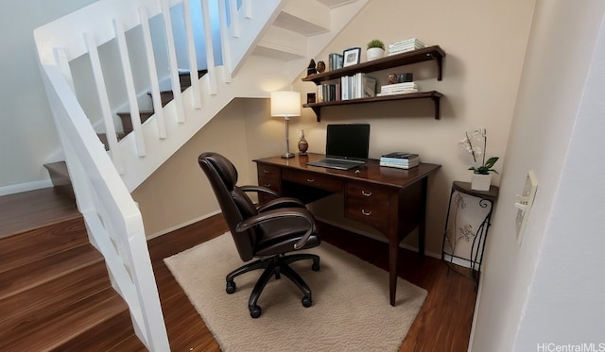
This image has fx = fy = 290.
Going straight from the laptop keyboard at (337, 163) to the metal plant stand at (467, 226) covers 99 centimeters.
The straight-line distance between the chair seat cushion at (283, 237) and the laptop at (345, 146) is 89 centimeters.
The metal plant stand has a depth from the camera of 198 centimeters.
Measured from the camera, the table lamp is 248 centimeters away.
